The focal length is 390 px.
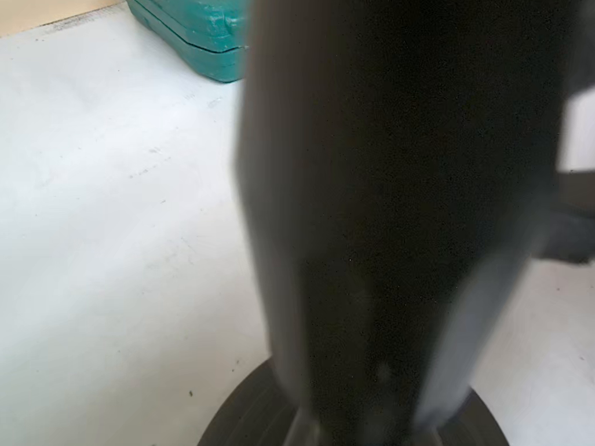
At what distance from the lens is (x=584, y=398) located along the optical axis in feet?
0.48

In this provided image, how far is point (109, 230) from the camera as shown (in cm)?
22.6

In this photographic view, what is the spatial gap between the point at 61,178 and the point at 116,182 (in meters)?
0.03

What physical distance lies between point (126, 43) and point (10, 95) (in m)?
0.10

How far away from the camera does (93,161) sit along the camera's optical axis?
0.26m

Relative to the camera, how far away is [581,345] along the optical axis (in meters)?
0.16

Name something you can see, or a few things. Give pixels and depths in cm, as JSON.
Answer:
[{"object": "white table", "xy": [18, 240], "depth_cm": 22.6}]

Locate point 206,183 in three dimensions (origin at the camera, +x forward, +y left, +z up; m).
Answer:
(0.245, 0.052, 0.023)

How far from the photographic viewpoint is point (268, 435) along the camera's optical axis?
14.1 centimetres

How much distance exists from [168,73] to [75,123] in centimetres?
8.1

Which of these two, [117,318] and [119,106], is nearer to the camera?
[117,318]

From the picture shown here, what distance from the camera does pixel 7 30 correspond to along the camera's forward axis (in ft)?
1.34

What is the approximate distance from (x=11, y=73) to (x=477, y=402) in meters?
0.39

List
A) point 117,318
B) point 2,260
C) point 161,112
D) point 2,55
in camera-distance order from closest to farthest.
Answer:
point 117,318, point 2,260, point 161,112, point 2,55

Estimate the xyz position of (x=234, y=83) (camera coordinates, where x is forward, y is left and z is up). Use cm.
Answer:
(32.0, 4.8, 10.6)

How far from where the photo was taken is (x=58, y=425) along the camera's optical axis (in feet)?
0.54

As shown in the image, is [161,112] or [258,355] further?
[161,112]

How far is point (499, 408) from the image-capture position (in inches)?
5.86
